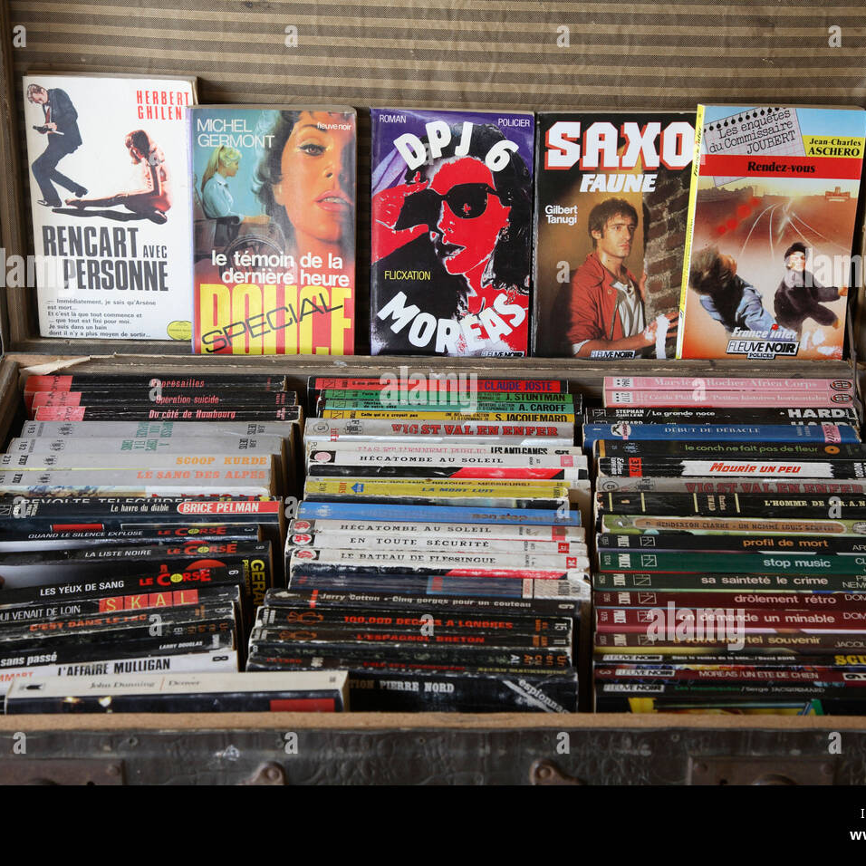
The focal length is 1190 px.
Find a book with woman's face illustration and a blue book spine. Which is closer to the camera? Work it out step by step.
Book with woman's face illustration: pixel (274, 230), depth ~ 83.5 cm
Blue book spine: pixel (435, 514), depth ~ 75.0 cm
Depths: 75.0 < 83.5
Closer to the camera: blue book spine
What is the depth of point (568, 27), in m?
0.81
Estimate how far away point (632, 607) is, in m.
0.70
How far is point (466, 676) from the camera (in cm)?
66.5
